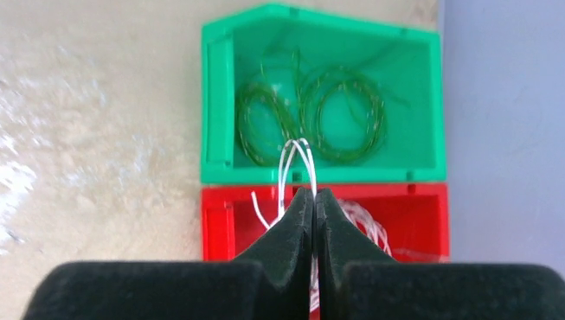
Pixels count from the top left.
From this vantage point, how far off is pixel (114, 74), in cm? about 29.4 cm
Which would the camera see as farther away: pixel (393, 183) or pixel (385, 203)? pixel (385, 203)
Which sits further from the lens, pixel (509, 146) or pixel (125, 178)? pixel (509, 146)
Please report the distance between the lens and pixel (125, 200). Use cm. about 28.8 cm
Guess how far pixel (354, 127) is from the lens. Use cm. about 34.6 cm
